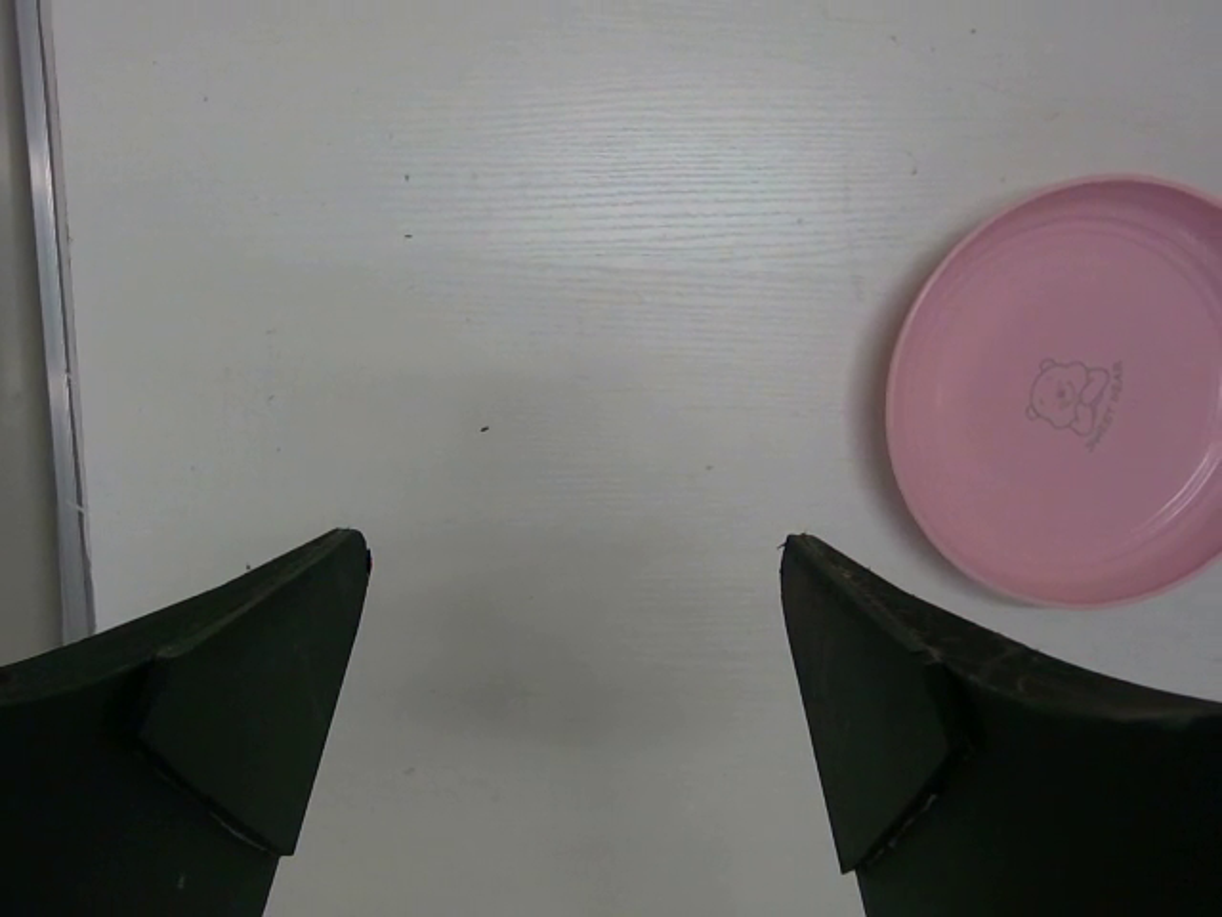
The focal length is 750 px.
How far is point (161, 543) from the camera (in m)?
0.365
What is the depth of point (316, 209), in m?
0.344
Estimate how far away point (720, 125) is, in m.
0.343
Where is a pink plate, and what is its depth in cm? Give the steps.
Pixel: (1054, 434)
Edge pixels: (1053, 188), (1053, 602)
Span in pixels = 602 - 188 = 414 px
Physical span ≈ 19.8 cm
Distance from the camera = focal length × physical span / span in pixels = 750 × 19.8 / 414 = 35.9 cm
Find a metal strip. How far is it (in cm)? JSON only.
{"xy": [35, 52], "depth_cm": 33.4}
